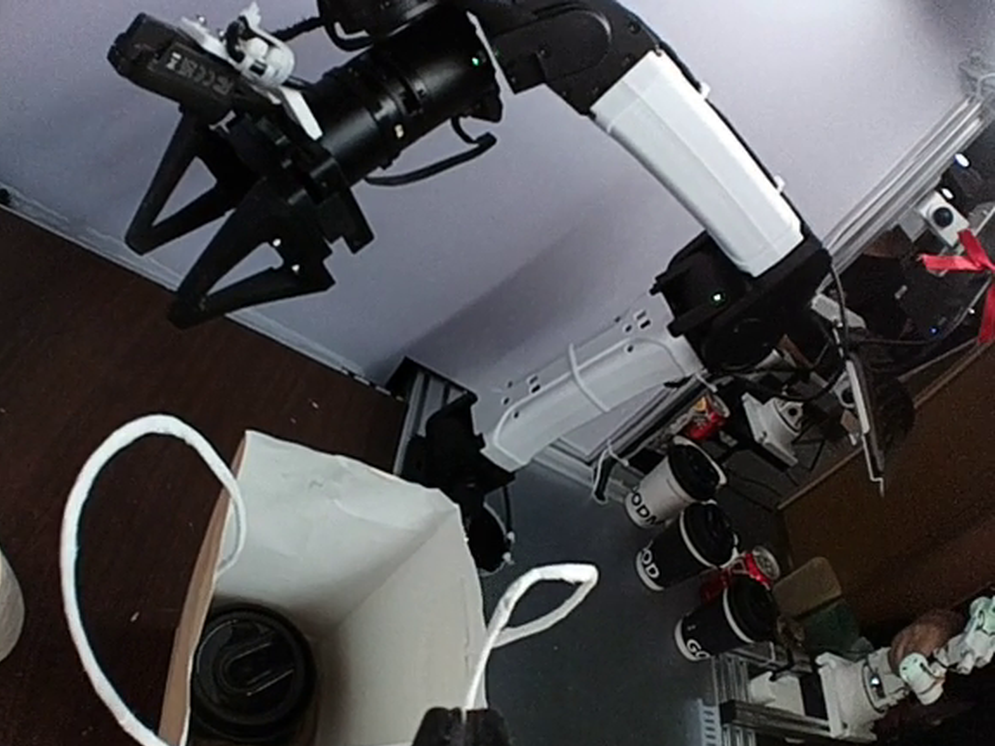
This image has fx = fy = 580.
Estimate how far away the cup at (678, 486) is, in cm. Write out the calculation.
Real size ≈ 13.1 cm
Opposite edges: (645, 525), (707, 454)
Size in pixels = √((707 - 645)² + (525 - 454)²) = 94 px
Depth = focal length × real size / size in pixels = 580 × 13.1 / 94 = 80.8 cm
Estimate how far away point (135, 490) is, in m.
0.46
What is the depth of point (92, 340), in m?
0.52
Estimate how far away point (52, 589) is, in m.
0.37
